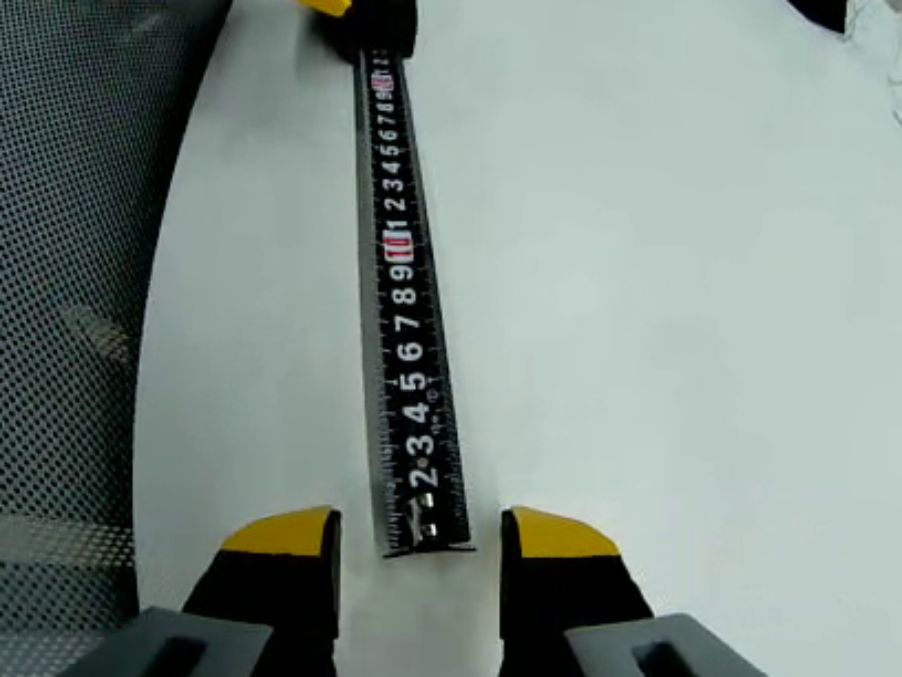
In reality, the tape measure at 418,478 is 25 mm wide.
